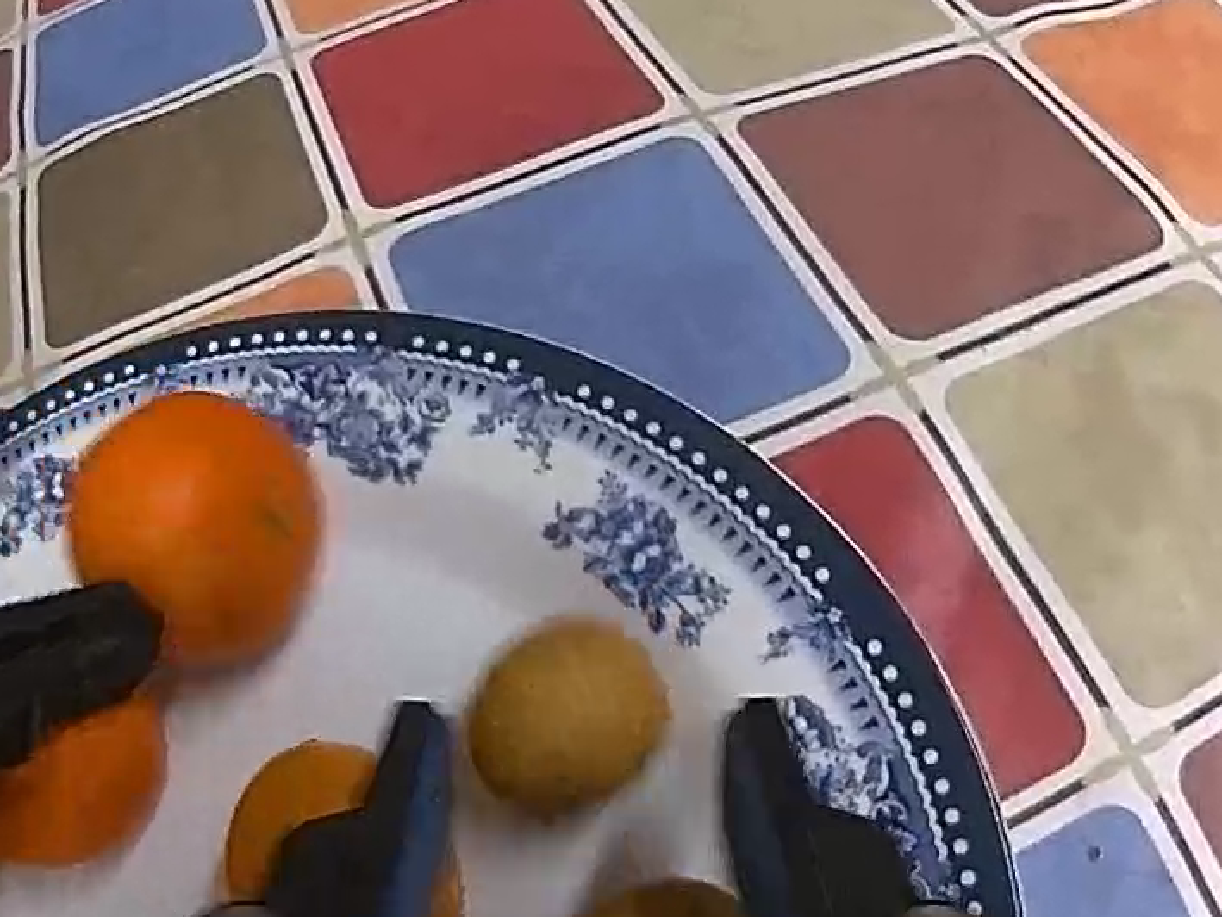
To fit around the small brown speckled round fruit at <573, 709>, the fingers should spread 2.6 centimetres.
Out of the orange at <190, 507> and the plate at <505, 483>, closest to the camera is the orange.
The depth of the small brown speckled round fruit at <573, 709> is 13.3 centimetres.
